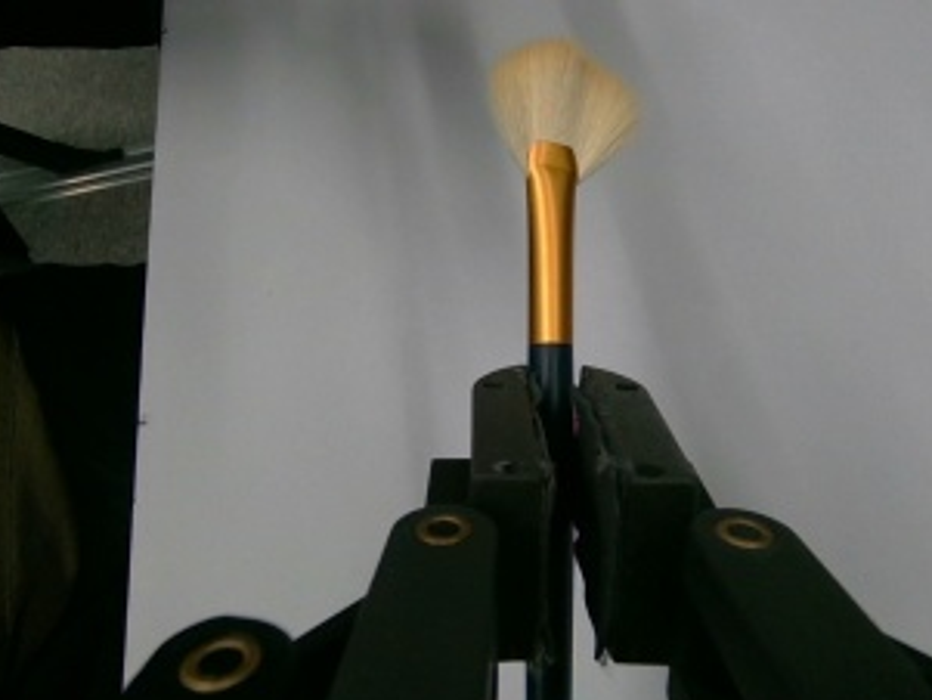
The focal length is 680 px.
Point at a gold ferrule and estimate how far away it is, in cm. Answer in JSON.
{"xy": [552, 162], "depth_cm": 9.1}
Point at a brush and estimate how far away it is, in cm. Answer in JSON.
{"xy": [561, 100], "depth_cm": 9.2}
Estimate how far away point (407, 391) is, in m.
0.206
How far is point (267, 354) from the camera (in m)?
0.219
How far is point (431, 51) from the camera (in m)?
0.283
